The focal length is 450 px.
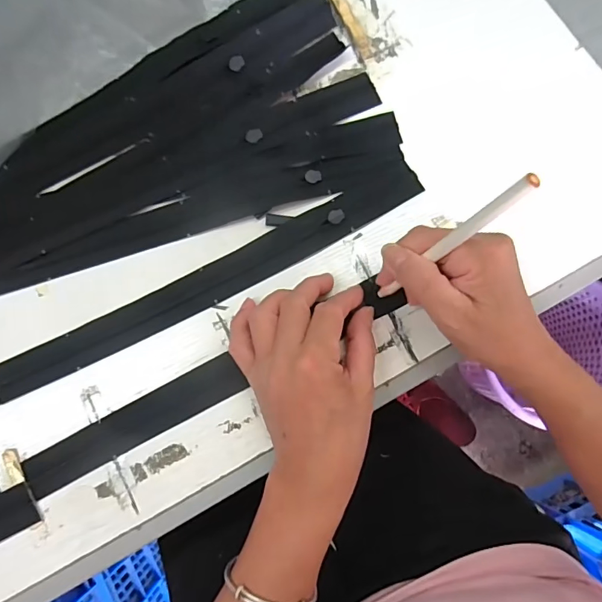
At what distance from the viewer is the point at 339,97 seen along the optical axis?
369 mm

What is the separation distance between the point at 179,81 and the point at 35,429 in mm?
289

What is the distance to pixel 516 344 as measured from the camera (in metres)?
0.280

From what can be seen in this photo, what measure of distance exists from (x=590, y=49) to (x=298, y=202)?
27.2 centimetres

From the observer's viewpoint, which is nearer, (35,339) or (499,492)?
(35,339)

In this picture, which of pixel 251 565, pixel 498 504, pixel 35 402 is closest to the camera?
pixel 251 565

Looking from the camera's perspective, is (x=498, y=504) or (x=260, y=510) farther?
(x=498, y=504)

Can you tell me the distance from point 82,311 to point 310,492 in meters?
0.216

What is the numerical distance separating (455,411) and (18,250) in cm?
87.6

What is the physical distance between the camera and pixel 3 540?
12.29 inches

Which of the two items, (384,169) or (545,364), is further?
(384,169)

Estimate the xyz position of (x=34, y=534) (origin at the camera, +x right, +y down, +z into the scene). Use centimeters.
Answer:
(-18.9, 16.6, 31.2)

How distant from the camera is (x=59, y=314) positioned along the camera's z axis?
34.1 centimetres

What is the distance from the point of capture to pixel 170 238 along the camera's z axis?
35.1 centimetres

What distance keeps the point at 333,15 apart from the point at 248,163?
0.147m

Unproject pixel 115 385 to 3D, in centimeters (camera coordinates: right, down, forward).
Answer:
(-13.9, 6.3, 33.2)

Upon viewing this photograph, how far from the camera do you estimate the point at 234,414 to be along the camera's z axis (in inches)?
12.85

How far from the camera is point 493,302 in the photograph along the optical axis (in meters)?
0.268

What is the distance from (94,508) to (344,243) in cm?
26.8

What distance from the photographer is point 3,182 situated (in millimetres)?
354

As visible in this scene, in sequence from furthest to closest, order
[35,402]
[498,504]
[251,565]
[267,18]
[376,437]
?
[376,437] > [498,504] > [267,18] > [35,402] > [251,565]

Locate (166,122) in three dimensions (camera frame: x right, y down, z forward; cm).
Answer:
(-10.9, -14.5, 36.4)

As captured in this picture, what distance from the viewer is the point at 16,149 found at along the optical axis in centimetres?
35.9
